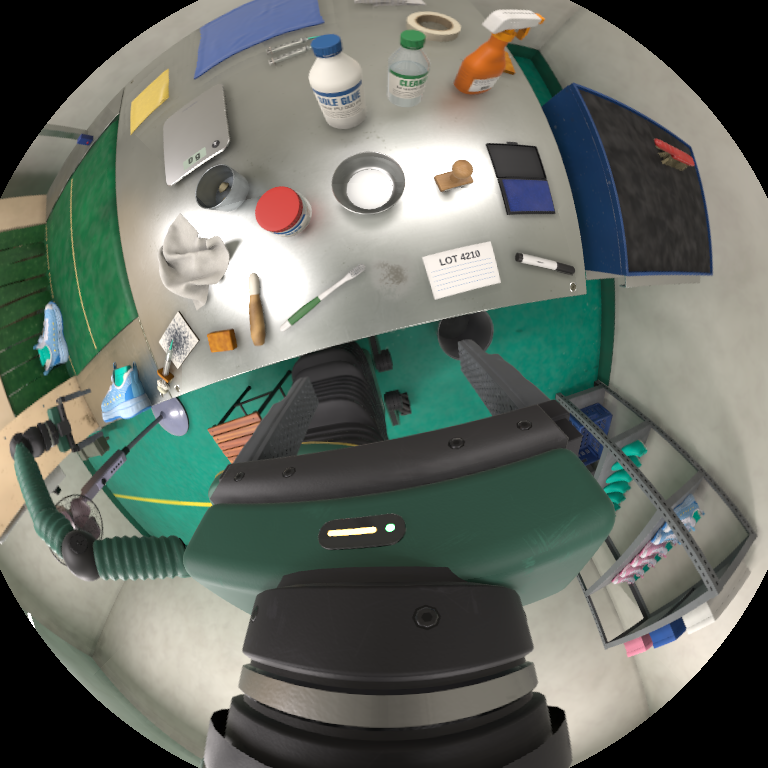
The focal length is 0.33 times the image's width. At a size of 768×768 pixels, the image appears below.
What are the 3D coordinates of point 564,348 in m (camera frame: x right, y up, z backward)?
(1.085, 0.213, -1.272)

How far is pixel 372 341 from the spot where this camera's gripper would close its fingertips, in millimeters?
852

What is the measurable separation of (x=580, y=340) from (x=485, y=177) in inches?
54.86

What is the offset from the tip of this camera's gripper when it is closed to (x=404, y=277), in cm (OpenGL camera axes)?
(3.3, 17.0, -21.8)

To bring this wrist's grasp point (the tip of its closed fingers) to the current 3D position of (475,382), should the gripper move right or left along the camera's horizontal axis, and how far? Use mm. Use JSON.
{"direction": "right", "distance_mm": 55}

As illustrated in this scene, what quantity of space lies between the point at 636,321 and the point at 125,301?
2.10 meters

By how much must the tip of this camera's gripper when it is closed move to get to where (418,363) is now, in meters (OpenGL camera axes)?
(0.178, 0.099, -1.135)

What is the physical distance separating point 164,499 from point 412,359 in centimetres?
313.4

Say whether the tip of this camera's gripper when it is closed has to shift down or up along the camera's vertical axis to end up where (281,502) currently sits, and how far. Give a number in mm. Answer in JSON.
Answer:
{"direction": "down", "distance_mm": 41}

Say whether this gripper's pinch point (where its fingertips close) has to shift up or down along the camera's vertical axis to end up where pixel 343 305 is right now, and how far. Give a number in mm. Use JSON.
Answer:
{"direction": "up", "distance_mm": 127}

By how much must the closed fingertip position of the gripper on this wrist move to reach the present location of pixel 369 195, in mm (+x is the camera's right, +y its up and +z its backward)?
(-24, 296, -151)

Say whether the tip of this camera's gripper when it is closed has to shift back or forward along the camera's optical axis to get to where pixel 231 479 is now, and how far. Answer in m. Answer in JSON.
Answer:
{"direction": "back", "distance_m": 0.112}

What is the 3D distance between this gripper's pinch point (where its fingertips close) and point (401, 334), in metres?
1.10

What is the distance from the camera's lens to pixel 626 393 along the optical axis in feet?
3.53

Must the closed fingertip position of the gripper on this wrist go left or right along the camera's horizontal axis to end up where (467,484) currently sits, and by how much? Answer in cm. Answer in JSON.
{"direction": "right", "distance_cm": 1.8}

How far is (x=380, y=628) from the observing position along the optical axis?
0.02 meters

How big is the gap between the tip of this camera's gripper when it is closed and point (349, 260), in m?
0.29

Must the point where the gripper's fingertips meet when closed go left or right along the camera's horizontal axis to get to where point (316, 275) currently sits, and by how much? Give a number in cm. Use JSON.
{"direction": "left", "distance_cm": 11.5}

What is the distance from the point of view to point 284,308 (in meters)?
0.42

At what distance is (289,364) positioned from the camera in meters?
1.32
